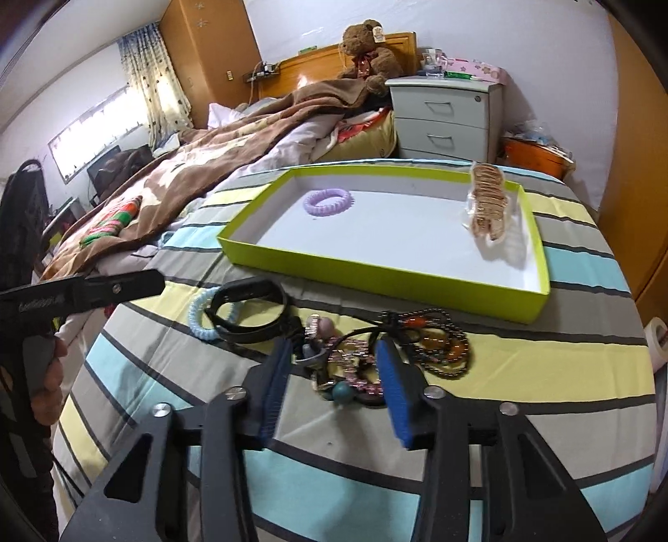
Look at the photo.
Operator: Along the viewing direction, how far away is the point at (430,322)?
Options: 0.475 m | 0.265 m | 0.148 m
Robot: 0.148 m
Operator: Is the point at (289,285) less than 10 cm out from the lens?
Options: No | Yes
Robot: No
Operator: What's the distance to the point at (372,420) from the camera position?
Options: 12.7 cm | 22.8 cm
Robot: 12.7 cm
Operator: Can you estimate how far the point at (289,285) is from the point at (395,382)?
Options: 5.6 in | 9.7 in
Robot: 5.6 in
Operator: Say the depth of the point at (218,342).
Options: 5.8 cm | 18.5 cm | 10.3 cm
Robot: 18.5 cm
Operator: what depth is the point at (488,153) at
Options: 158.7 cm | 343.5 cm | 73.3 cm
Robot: 73.3 cm
